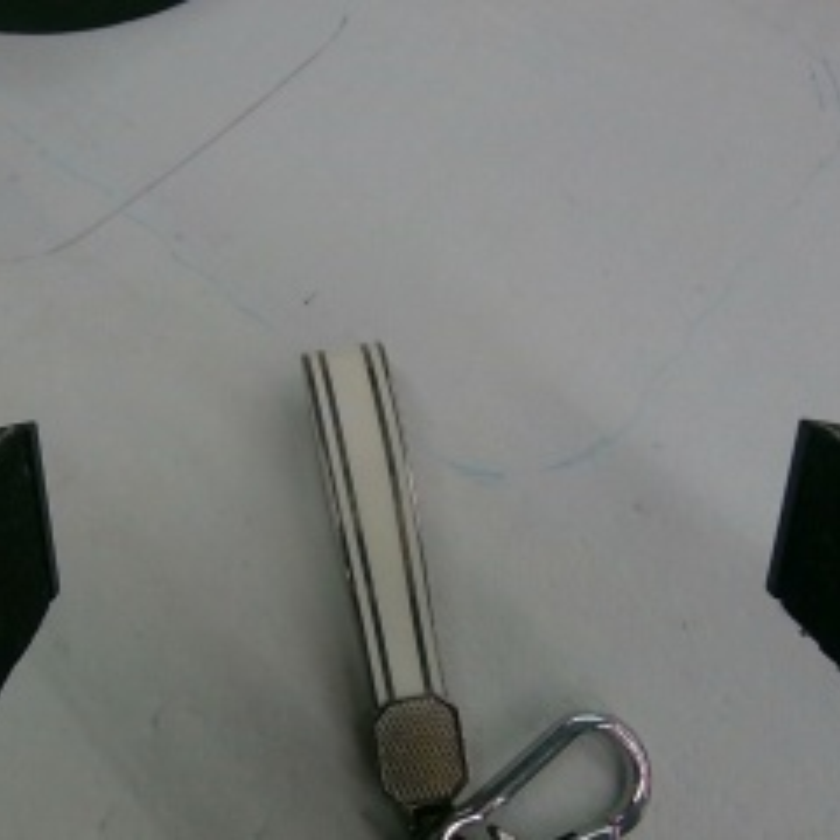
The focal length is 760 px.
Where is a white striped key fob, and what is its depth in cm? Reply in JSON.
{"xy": [358, 425], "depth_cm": 16.5}
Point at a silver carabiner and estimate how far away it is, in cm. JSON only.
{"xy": [635, 761], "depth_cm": 14.1}
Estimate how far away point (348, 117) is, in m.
0.210
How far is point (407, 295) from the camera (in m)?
0.185
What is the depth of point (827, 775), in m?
0.141
